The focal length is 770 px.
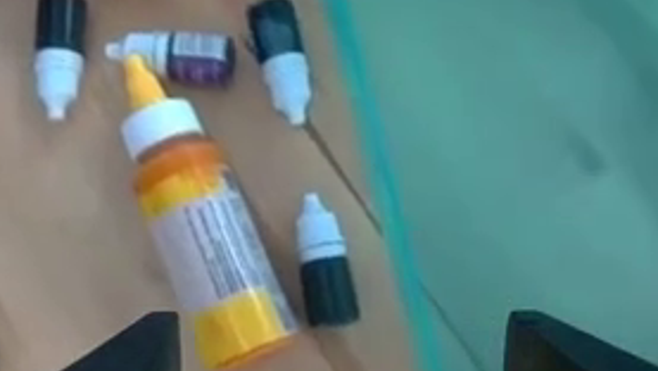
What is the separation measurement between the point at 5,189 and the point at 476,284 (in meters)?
0.181

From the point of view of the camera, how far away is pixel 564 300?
29.0 centimetres

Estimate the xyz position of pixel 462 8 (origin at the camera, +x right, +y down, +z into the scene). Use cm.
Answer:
(5.3, -7.1, 31.7)

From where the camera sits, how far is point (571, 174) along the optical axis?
0.302 meters

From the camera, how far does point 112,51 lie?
0.294 meters

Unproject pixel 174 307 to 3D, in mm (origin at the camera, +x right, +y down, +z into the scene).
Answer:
(-57, 45, 281)

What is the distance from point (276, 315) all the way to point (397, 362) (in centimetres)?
5.5

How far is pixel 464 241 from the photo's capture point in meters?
0.294

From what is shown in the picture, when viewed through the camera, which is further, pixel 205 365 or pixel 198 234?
pixel 205 365

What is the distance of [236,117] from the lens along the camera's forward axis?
0.988ft

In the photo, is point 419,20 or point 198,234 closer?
point 198,234

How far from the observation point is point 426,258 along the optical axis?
292 millimetres

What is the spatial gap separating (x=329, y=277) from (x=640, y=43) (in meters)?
0.159

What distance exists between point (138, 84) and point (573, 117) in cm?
16.7

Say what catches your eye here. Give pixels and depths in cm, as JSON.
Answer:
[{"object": "green container", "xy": [647, 110], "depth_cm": 31.1}, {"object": "yellow bottle", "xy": [198, 231], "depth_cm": 25.6}]

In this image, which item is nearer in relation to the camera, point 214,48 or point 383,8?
point 214,48

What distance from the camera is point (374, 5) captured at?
12.43 inches

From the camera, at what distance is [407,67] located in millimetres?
310
